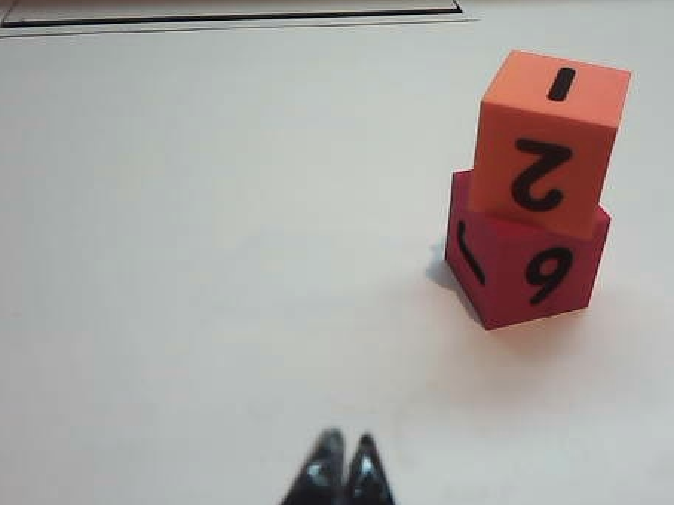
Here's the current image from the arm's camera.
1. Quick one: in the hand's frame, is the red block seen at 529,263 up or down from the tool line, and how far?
0.081 m down.
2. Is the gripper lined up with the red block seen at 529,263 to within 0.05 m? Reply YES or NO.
NO.
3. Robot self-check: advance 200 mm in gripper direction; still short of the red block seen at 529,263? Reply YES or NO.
NO.
